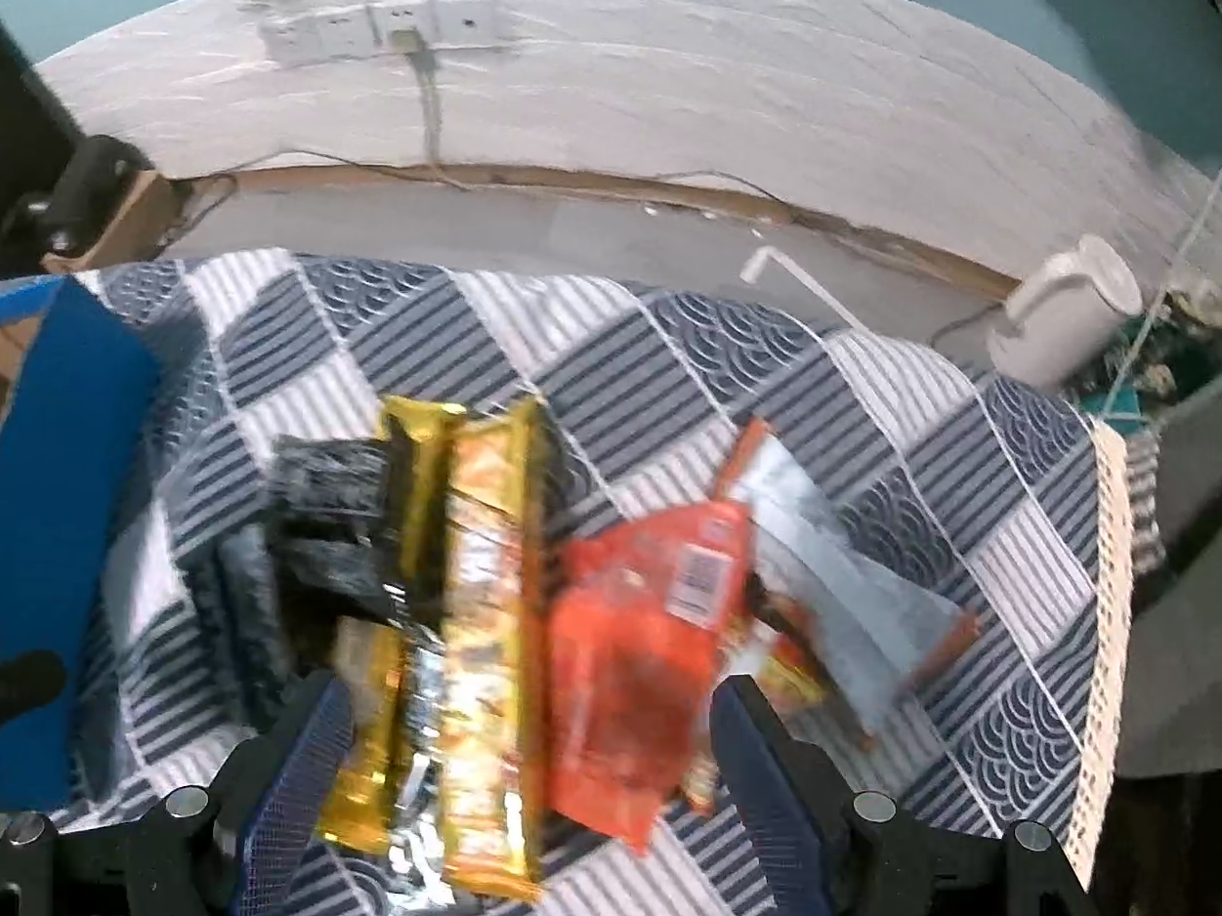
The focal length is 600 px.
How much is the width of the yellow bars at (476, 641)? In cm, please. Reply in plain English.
The real-world width of the yellow bars at (476, 641) is close to 4 cm.

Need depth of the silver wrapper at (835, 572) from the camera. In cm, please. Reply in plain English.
In camera coordinates, the silver wrapper at (835, 572) has a depth of 23 cm.

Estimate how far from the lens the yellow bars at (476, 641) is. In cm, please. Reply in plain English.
In this image, the depth of the yellow bars at (476, 641) is roughly 25 cm.

